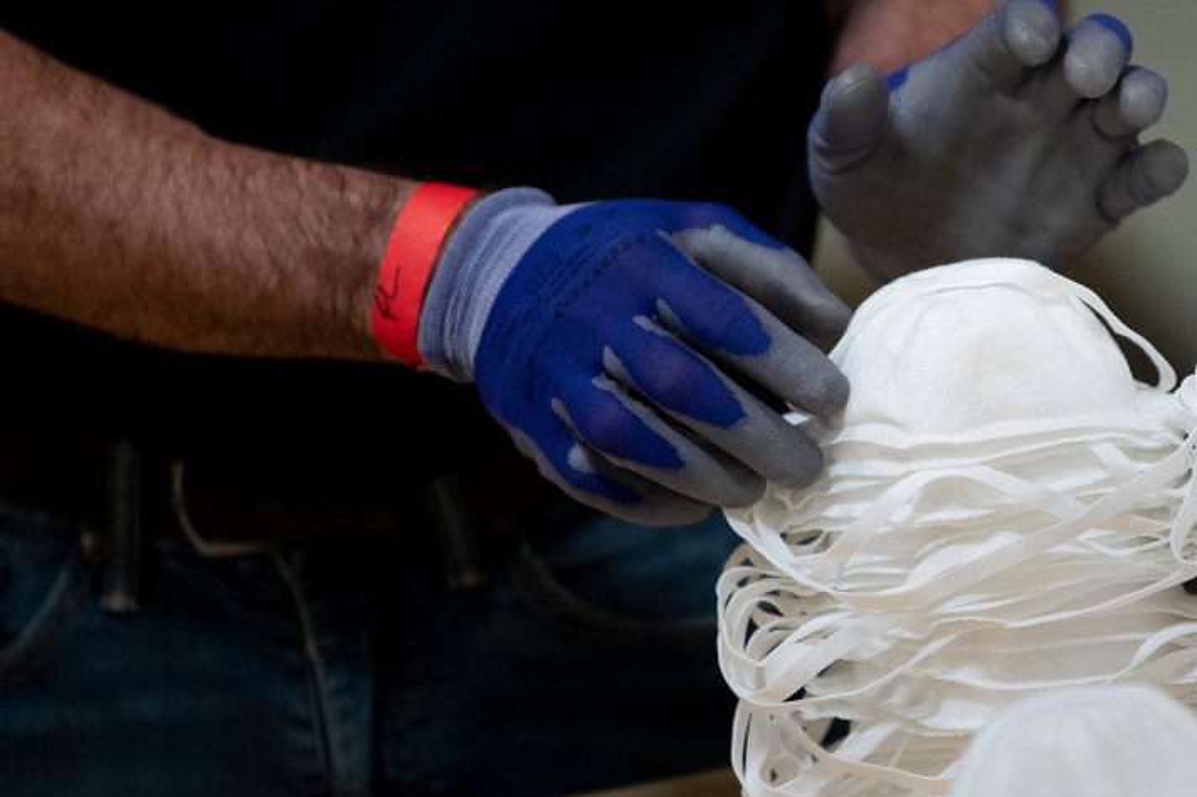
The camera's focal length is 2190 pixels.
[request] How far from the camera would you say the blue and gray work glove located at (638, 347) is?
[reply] Roughly 75.2 centimeters.
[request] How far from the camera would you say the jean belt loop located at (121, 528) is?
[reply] Roughly 100.8 centimeters.
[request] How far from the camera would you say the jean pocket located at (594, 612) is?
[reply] Roughly 105.9 centimeters.
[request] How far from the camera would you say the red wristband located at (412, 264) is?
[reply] Roughly 85.5 centimeters.
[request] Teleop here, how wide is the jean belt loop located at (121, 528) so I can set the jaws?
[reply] Roughly 1.6 centimeters.
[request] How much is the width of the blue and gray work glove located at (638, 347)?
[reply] Roughly 11.1 centimeters.
